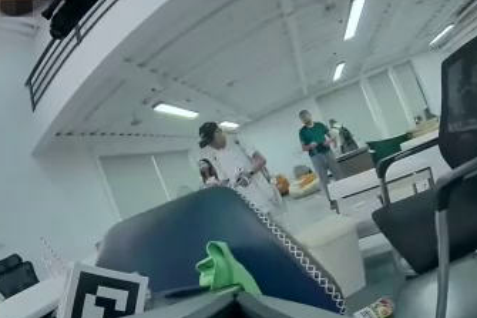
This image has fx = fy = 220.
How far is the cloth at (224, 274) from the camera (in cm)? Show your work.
Real size ≈ 4.6 cm
Endpoints: (209, 287), (238, 264)
Apparent size = sqrt((238 - 209)^2 + (287 - 264)^2) = 37 px
Depth = focal length * real size / apparent size = 220 * 4.6 / 37 = 27.4 cm
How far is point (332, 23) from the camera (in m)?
2.884
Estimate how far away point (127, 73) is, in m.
2.247
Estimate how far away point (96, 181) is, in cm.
359.1
